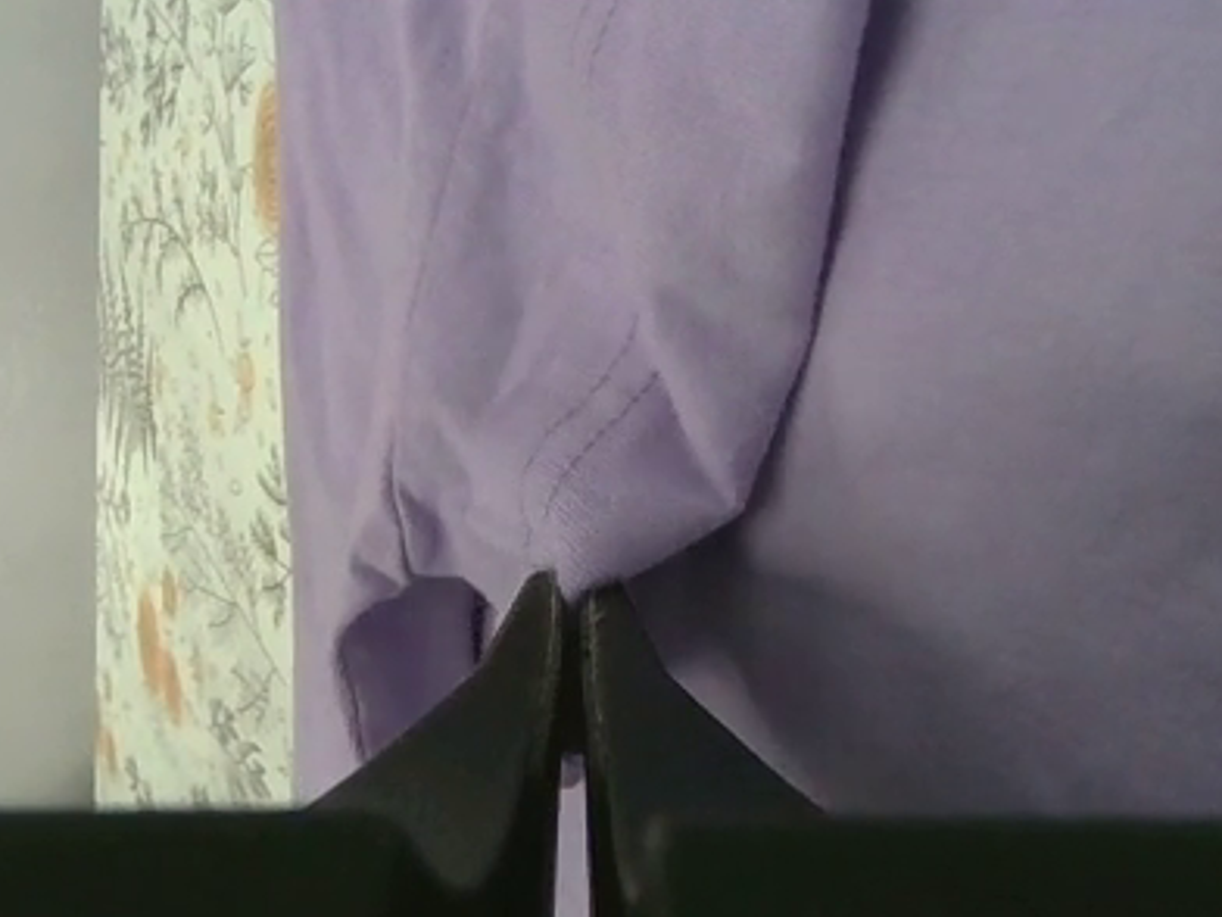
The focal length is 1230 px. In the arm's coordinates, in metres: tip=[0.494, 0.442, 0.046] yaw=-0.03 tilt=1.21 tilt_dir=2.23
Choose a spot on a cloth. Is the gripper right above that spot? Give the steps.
Cloth: at (886, 129)
Going straight down, the gripper lands at: (670, 588)
Gap right in the picture ≈ 0.038 m
Gap up in the picture ≈ 0.051 m
Picture right, in the arm's axes = (cos(yaw), sin(yaw)) = (cos(-0.03), sin(-0.03)) = (1.000, -0.030)
Picture up, in the arm's axes = (-sin(yaw), cos(yaw)) = (0.030, 1.000)
Move = gap right × picture right + gap up × picture up = 0.038 × (1.000, -0.030) + 0.051 × (0.030, 1.000) = (0.040, 0.050) m
Target = tip + move = (0.494, 0.442) + (0.040, 0.050) = (0.534, 0.492) m
Length of the move = √(0.040² + 0.050²) = 0.064 m
Lined up (within 0.02 m)? 0.064 ≥ 0.02, so no
